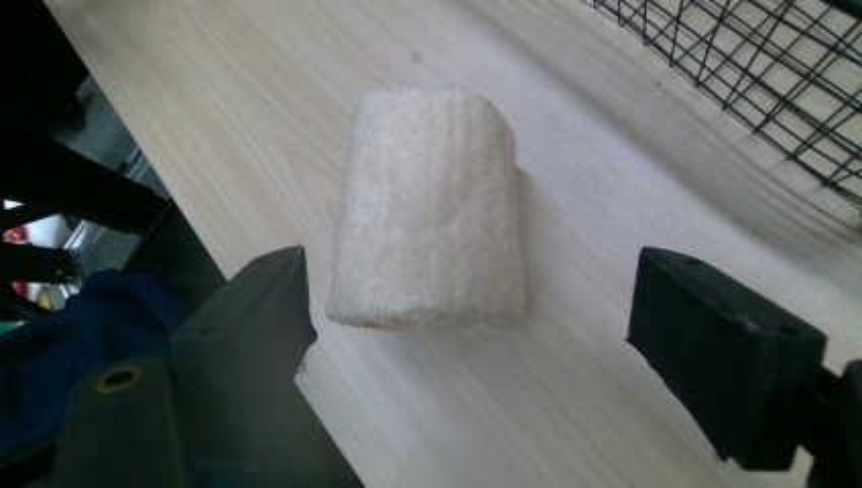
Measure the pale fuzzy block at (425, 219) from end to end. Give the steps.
True size ~ 7.7 cm
Opposite edges: (425, 88), (425, 326)
Size in pixels = 326 - 88 = 238 px
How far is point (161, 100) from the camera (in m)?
0.28
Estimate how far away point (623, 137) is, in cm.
17.0
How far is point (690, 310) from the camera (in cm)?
7.9
